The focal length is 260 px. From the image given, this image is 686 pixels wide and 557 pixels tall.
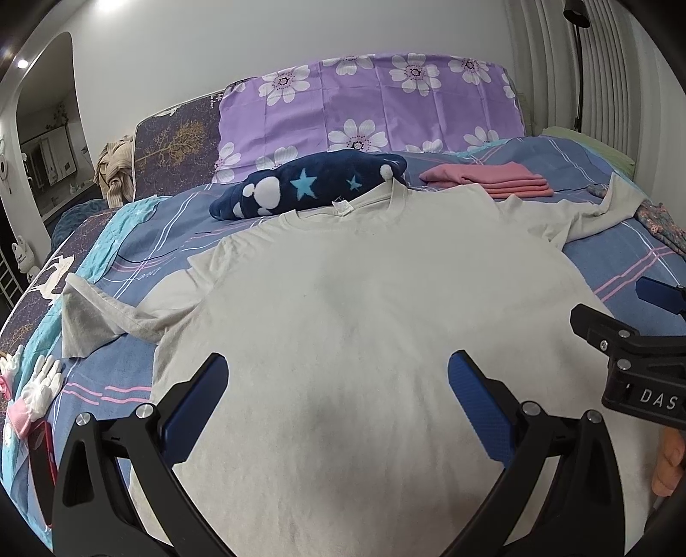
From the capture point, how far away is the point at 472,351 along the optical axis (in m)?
0.172

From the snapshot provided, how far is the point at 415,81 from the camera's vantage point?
0.907 metres

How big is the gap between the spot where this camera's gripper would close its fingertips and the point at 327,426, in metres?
0.062

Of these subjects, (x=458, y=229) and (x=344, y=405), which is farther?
(x=458, y=229)

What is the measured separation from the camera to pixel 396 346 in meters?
0.188

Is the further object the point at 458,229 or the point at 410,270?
the point at 458,229

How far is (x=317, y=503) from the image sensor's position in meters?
0.108

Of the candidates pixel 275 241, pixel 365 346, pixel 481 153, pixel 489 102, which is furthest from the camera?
pixel 489 102

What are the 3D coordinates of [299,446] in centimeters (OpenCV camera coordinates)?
(-2.5, 10.5, 13.9)

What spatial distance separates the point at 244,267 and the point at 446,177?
39.9cm

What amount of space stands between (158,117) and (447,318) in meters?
1.498

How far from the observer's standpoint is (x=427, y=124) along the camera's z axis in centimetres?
94.8

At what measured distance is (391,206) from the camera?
0.382 meters

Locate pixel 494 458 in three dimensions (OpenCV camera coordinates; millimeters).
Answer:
(51, 59, 60)

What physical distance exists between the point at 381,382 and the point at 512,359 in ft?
0.330

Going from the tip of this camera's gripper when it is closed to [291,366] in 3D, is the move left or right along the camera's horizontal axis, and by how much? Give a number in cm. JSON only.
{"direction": "left", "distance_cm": 3.5}

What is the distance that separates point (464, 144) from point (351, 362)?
45.12 inches

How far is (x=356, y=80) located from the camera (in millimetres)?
911

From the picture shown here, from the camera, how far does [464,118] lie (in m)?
0.935

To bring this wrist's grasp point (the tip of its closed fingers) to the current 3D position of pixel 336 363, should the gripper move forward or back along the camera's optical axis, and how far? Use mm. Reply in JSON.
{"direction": "forward", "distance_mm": 55}

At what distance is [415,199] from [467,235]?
0.128 meters

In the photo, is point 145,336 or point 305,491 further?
point 145,336

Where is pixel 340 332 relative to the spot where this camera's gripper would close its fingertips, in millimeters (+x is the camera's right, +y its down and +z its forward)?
(1, 8, 77)

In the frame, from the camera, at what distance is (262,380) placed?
0.594 ft

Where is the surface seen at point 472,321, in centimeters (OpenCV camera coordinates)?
(10.8, 3.5, 19.4)

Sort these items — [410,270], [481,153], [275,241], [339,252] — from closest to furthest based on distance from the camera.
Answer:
[410,270] → [339,252] → [275,241] → [481,153]

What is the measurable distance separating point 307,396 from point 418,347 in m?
0.086
